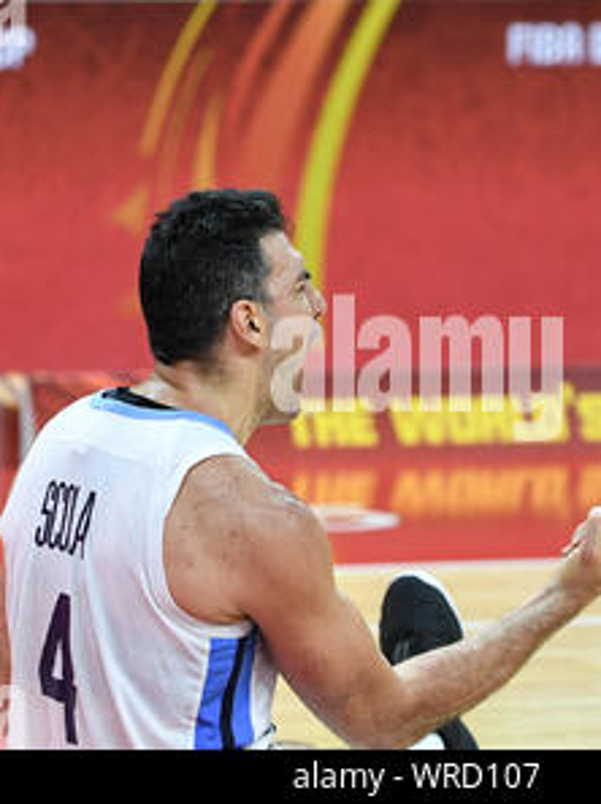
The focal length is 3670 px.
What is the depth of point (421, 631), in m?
6.33
